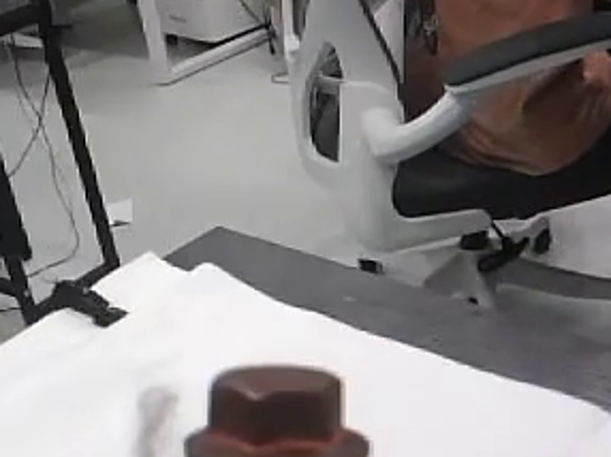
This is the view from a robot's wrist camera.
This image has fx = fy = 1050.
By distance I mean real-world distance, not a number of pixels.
Q1. Calculate the distance from the spot at <498, 48> to the spot at <522, 223>.
A1. 0.69 m

Q2. Okay, the spot at <498, 48> versus the spot at <421, 423>: which one's closer to the camera?
A2. the spot at <421, 423>

Q3. quick check: the spot at <522, 223> or the spot at <584, 65> closer to cam?
A3. the spot at <584, 65>

Q4. Is the spot at <584, 225> nearer than 3.6 m to the camera or not? True or false?
A4. true

